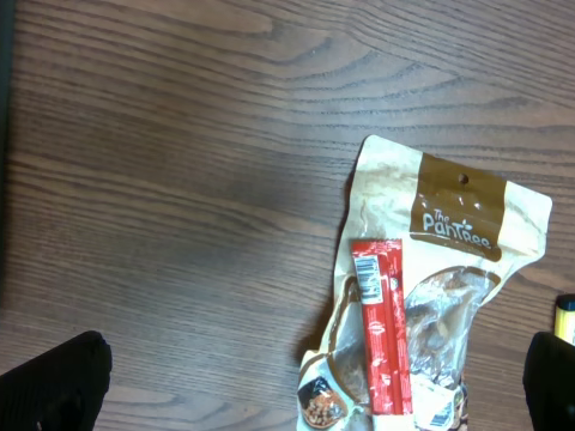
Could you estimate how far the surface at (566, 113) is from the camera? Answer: Depth: 26.9 centimetres.
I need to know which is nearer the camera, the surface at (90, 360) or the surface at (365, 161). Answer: Closer: the surface at (90, 360)
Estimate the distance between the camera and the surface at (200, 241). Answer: It's about 28.0 centimetres away.
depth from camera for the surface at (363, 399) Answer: Its depth is about 27.7 centimetres.
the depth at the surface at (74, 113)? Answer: Estimated at 25.6 centimetres.
